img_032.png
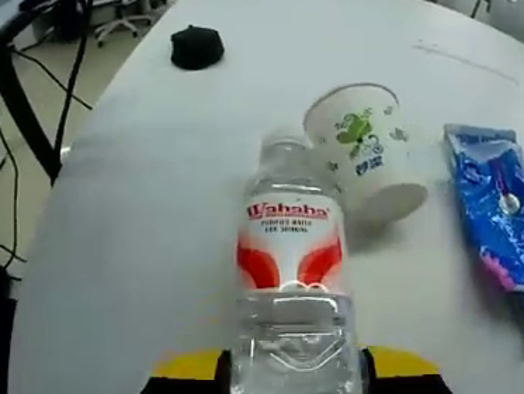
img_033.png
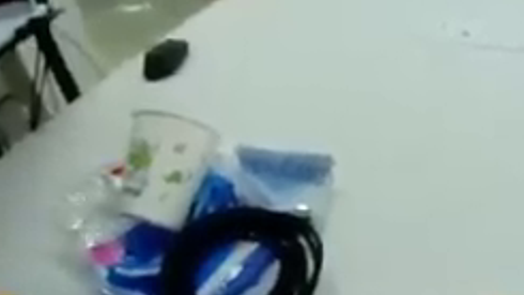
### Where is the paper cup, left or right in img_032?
Right.

